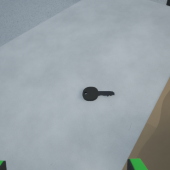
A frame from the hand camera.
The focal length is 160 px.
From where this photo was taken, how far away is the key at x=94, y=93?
Maybe 20.6 centimetres.
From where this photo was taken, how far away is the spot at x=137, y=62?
Maybe 23.1 centimetres.
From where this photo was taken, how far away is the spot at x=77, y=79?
Maybe 22.9 centimetres.
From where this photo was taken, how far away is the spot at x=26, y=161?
Maybe 17.1 centimetres.
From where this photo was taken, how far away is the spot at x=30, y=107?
Maybe 21.3 centimetres.
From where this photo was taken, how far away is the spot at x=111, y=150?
Maybe 16.4 centimetres.
